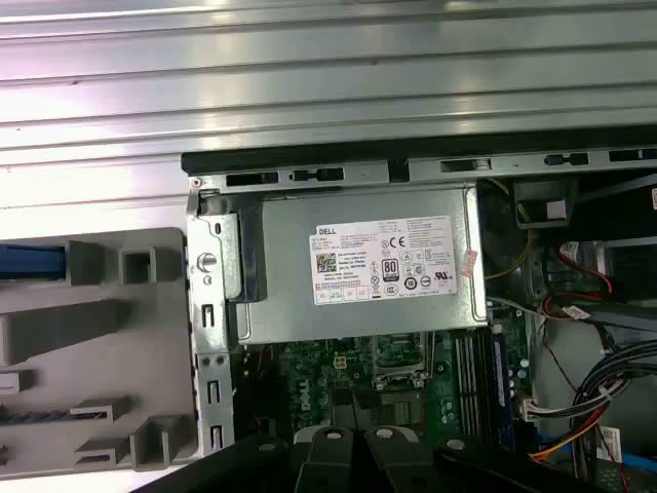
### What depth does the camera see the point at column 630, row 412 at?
0.381 m

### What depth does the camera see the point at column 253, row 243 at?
0.214 m

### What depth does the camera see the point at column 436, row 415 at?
0.357 m

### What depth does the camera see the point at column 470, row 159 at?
0.214 m

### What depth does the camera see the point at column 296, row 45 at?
0.388 m

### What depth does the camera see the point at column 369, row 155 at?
0.211 m

